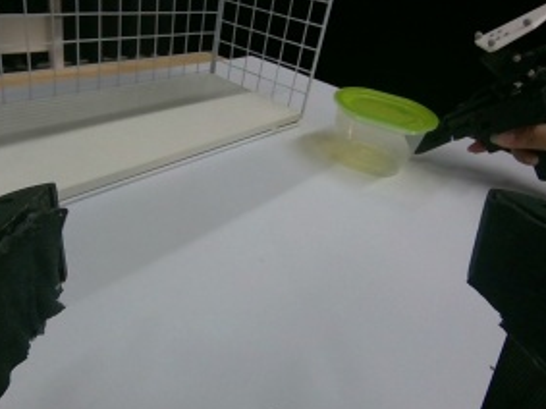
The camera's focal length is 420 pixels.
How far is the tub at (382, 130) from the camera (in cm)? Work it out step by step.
Physical span ≈ 8.7 cm
Edges: (335, 121), (418, 141)
Span in pixels = √((418 − 335)² + (141 − 121)²) = 85 px
Distance from the camera = focal length × physical span / span in pixels = 420 × 8.7 / 85 = 43.0 cm
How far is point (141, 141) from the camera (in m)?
0.38
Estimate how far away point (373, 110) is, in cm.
44.0
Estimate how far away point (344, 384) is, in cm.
21.2
